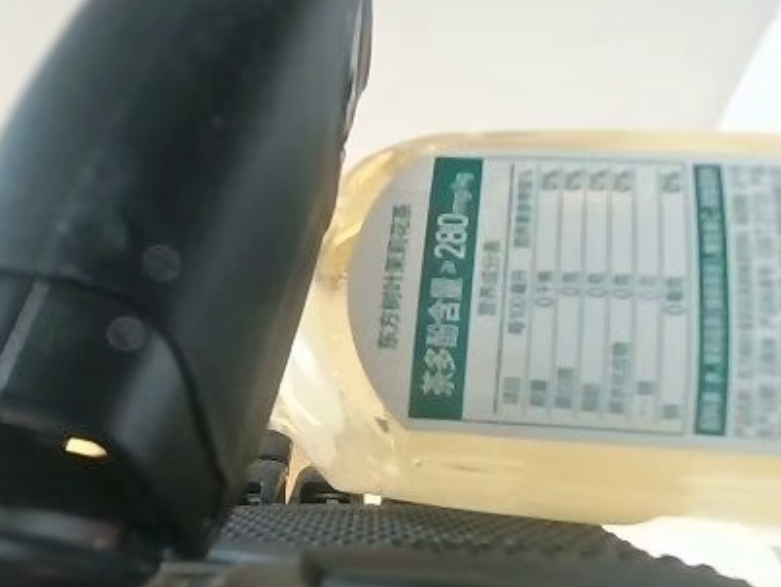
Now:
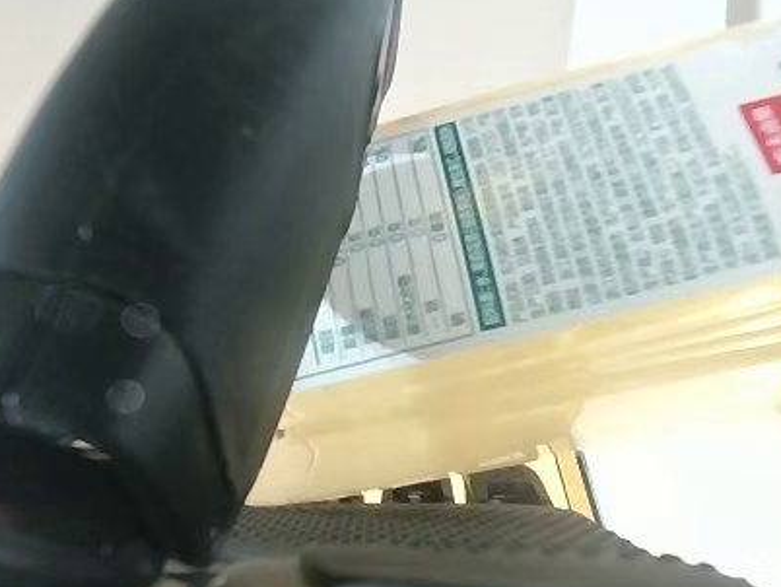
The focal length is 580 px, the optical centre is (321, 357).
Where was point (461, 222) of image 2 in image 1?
[705, 299]
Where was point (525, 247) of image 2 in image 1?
[774, 354]
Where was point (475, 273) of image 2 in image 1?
[706, 365]
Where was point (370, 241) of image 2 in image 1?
[588, 289]
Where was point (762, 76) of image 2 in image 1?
out of view
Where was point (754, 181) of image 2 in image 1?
out of view
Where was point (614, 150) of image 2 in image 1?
out of view
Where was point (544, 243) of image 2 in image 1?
out of view
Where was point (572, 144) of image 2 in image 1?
out of view
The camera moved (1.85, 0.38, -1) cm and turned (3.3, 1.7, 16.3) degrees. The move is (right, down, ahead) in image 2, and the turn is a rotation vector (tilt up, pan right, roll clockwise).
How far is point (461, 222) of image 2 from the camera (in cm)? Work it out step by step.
Match in image 1: (705, 299)
Lens distortion: small
With the camera's turn undone = (705, 299) rotated by (-3.3, -1.7, -16.3) degrees = (652, 233)
Disparity in x = 652 - 461 = 191 px
Pixels from centre = 652 - 321 = 331 px
Depth = (focal length * move right - pixels from centre * move ahead) / disparity = (580 * 1.85 - 331 * (-1)) / 191 = (1073 - (-331)) / 191 = 1404 / 191 = 7.4 cm
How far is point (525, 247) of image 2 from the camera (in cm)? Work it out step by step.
Match in image 1: (774, 354)
Lens distortion: small
With the camera's turn undone = (774, 354) rotated by (-3.3, -1.7, -16.3) degrees = (731, 265)
Disparity in x = 731 - 525 = 206 px
Pixels from centre = 731 - 321 = 410 px
Depth = (focal length * move right - pixels from centre * move ahead) / disparity = (580 * 1.85 - 410 * (-1)) / 206 = (1073 - (-410)) / 206 = 1483 / 206 = 7.2 cm
